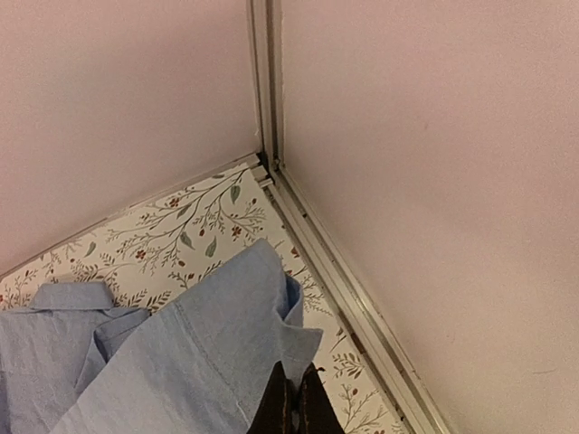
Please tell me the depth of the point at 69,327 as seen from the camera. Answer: The depth is 335 mm.
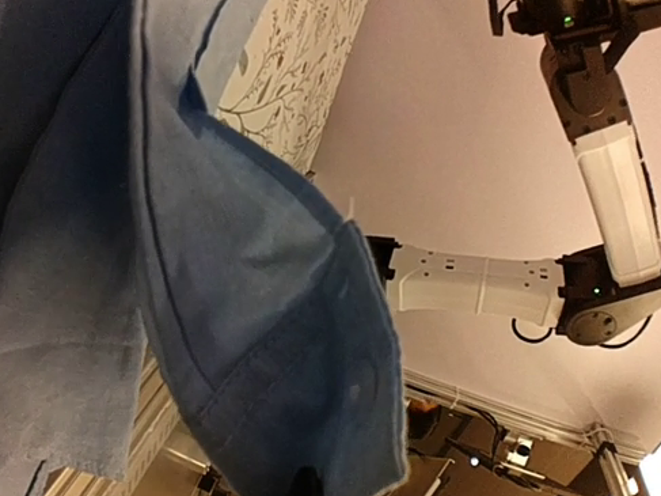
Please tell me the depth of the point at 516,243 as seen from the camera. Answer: The depth is 696 mm.
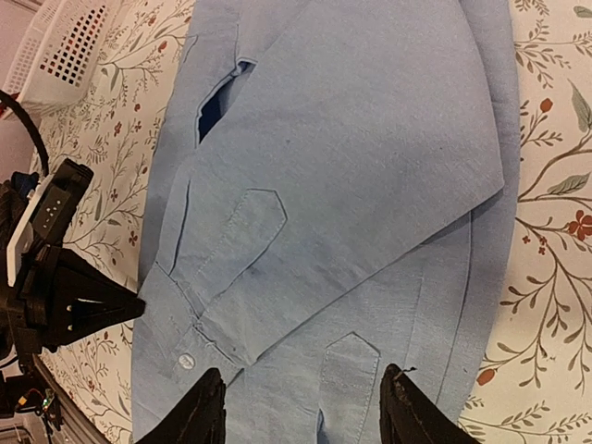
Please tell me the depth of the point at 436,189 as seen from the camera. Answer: The depth is 144 mm.
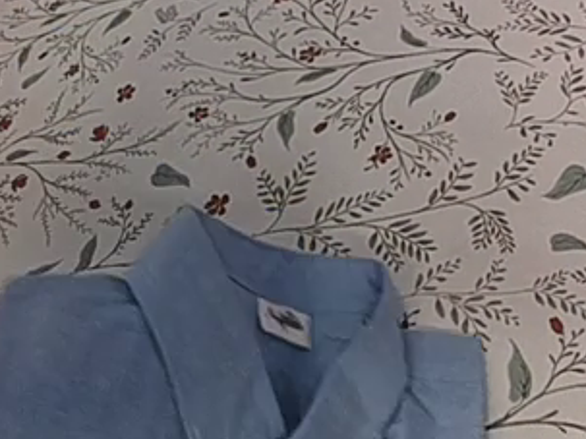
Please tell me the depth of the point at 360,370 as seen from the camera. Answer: The depth is 300 mm.
